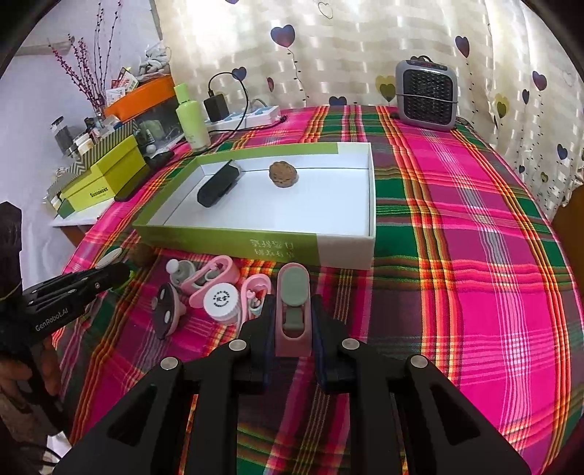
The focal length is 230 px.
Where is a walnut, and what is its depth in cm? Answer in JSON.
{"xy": [284, 175], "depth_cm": 23.2}
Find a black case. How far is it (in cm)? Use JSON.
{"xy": [218, 186], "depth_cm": 24.9}
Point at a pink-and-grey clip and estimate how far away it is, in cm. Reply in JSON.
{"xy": [292, 303], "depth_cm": 10.8}
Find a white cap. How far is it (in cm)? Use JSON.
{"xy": [220, 303], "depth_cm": 14.3}
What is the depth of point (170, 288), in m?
0.154
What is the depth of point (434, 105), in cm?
27.6
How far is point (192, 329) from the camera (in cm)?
15.1
